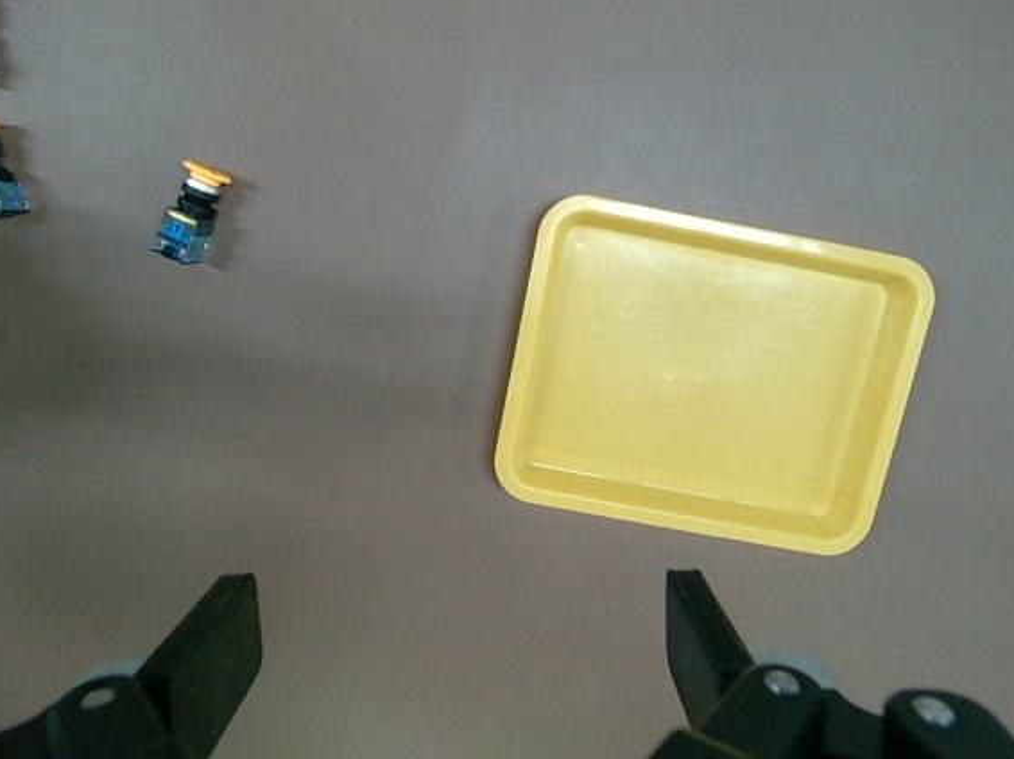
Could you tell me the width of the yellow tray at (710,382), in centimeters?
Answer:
33.3
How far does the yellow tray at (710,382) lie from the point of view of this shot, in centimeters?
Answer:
60.6
